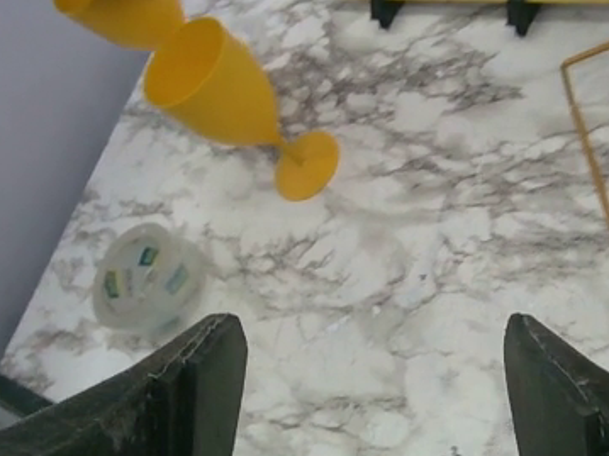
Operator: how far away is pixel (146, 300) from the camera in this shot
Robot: The camera sees pixel (146, 300) at a depth of 63.4 centimeters.
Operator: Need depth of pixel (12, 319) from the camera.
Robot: The depth of pixel (12, 319) is 87.2 centimeters.
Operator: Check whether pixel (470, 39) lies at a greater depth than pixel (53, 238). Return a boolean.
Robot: false
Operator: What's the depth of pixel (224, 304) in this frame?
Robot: The picture puts pixel (224, 304) at a depth of 63.6 centimeters.
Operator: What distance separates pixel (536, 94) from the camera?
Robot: The z-distance from the camera to pixel (536, 94) is 52.0 centimeters.
